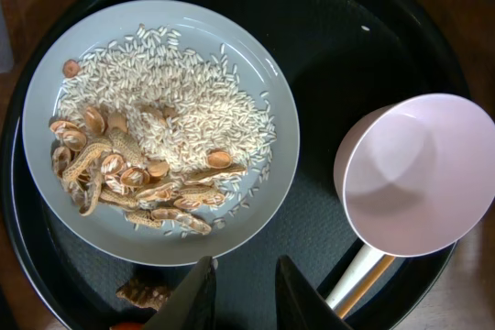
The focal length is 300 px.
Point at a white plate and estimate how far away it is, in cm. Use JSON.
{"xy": [142, 247], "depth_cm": 23.4}
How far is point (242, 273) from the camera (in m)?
0.263
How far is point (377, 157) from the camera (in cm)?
25.0
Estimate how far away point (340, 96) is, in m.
0.234
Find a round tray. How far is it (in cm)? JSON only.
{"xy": [362, 53], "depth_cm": 22.7}
